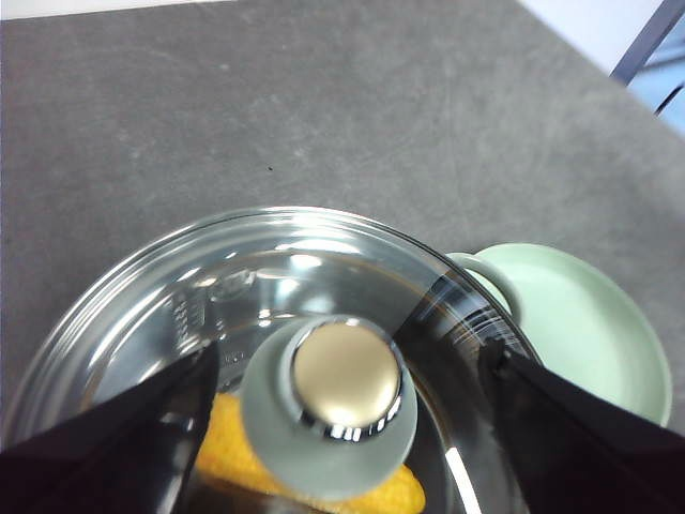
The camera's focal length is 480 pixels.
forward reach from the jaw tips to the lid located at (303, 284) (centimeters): 16
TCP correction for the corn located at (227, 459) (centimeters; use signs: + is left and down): (6, 10)
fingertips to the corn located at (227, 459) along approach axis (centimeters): 7
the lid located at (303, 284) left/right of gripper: left
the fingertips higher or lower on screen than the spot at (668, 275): lower
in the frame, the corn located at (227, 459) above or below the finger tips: below
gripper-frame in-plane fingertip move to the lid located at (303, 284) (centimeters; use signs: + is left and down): (3, 5)
